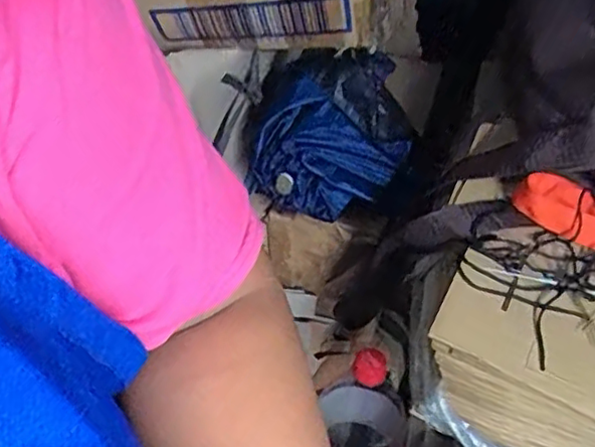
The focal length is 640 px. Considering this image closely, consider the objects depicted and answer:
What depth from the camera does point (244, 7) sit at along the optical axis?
0.497 meters

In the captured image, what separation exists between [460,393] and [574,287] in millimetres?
110

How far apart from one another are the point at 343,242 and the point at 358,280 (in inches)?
1.75

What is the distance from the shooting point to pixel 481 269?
0.436 m

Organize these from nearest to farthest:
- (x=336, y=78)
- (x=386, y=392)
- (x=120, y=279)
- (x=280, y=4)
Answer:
(x=120, y=279), (x=280, y=4), (x=336, y=78), (x=386, y=392)

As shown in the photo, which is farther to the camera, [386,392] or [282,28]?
[386,392]

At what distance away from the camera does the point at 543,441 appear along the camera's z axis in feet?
1.290

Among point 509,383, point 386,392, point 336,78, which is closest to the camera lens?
point 509,383

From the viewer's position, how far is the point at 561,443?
38.9 centimetres

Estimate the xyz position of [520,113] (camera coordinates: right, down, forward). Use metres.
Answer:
(0.207, -0.102, 0.594)

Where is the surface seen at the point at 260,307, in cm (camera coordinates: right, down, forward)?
(-1.6, 3.7, 27.8)

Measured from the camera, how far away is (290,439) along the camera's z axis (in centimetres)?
25.9

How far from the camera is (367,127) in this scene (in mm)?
569

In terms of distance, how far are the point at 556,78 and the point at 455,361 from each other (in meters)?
0.218

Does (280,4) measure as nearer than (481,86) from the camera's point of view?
Yes

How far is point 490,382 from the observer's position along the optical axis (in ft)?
1.288

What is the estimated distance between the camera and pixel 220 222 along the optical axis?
27.2 centimetres

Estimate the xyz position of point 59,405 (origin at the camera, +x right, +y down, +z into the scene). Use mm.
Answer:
(-56, 43, 151)

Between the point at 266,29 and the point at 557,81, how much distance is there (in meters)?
0.227

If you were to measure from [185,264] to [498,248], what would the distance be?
263 mm

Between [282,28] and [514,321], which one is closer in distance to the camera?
[514,321]

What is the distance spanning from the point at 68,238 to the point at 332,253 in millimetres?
409

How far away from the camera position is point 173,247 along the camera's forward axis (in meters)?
0.247
